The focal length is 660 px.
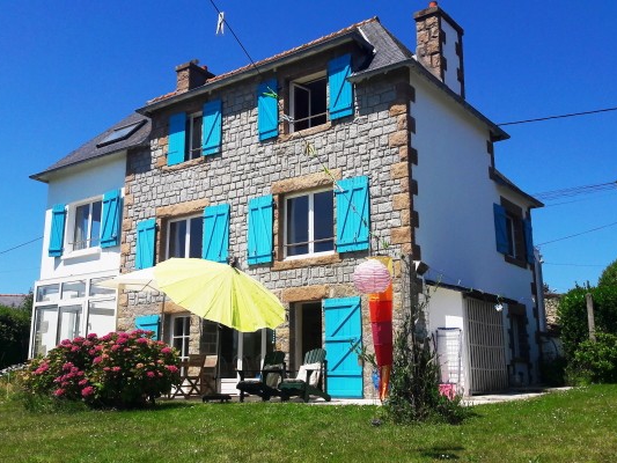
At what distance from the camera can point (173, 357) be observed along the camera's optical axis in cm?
995

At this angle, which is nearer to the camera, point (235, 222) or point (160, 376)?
point (160, 376)

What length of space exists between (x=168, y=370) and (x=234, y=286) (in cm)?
204

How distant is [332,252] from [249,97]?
3.93 m

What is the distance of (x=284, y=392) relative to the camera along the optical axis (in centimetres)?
962

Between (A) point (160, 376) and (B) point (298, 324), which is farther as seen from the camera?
(B) point (298, 324)

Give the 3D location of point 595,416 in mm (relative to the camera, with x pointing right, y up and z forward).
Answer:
(3055, -1965, 6929)

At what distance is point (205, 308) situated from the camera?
25.6 ft

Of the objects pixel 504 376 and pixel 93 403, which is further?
pixel 504 376

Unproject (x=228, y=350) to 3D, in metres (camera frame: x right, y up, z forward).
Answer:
(-1.56, -2.31, 12.82)

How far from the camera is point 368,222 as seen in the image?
11.0m

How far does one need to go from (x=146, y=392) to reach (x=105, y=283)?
3233 millimetres

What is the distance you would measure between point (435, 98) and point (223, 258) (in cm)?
505

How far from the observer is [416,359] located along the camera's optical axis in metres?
7.37

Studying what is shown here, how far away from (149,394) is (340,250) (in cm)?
389

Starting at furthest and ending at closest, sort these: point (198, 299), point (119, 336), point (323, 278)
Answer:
1. point (323, 278)
2. point (119, 336)
3. point (198, 299)

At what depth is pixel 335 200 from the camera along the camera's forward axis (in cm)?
1156

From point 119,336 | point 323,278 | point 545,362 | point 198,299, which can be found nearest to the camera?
point 198,299

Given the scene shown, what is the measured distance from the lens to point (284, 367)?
395 inches

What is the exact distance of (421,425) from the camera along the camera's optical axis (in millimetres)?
6835

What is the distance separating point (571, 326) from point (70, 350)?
9040mm

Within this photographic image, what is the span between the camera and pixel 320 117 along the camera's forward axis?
1278 centimetres

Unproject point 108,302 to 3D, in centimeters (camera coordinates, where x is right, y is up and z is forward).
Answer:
(-441, -157, 1455)
